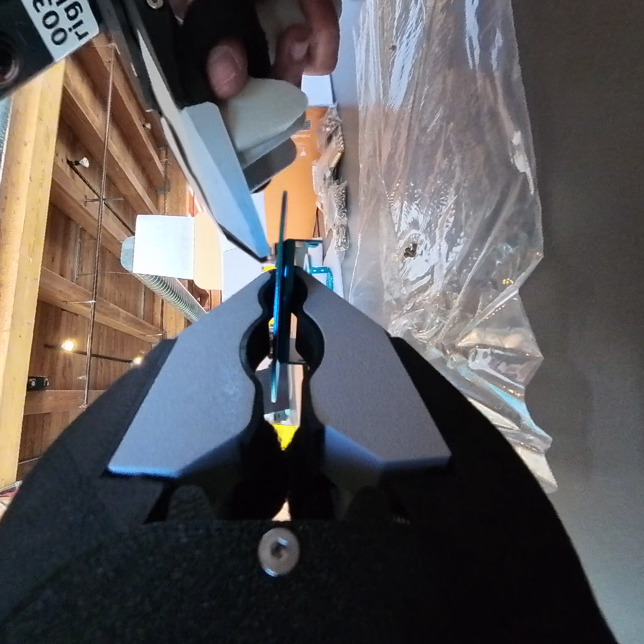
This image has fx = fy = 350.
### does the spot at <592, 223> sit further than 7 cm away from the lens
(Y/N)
Y.

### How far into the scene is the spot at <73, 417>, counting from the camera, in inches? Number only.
168

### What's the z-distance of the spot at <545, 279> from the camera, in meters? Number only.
0.11

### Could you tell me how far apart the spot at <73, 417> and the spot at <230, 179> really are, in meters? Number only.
5.33

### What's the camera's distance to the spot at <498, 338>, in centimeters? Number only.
13

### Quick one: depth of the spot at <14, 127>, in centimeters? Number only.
266

